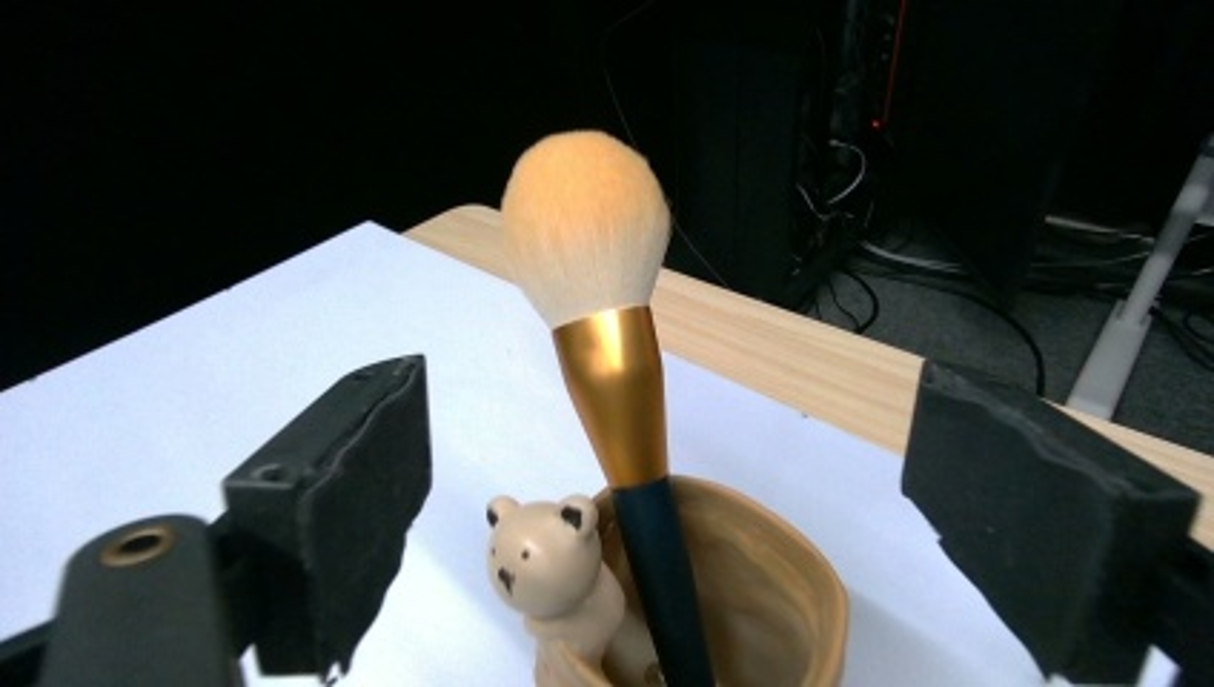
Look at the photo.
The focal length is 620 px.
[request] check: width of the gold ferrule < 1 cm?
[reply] No
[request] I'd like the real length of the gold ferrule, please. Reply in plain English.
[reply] The length of the gold ferrule is about 4.6 cm.
